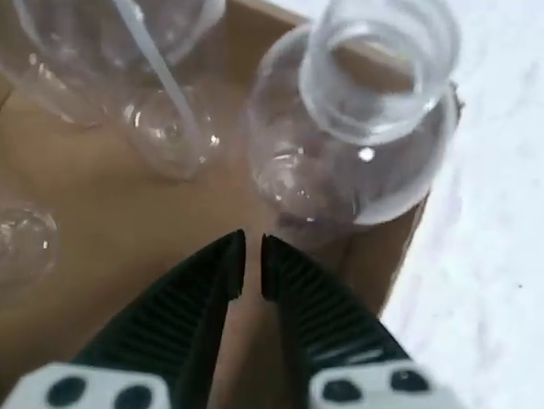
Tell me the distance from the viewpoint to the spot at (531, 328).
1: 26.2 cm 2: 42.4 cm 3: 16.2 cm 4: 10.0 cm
3: 16.2 cm
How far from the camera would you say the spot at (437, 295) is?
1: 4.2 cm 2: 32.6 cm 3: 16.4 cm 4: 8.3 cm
3: 16.4 cm
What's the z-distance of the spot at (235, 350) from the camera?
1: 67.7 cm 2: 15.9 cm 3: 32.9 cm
2: 15.9 cm
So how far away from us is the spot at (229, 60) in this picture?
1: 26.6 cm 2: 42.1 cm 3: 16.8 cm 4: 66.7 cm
3: 16.8 cm
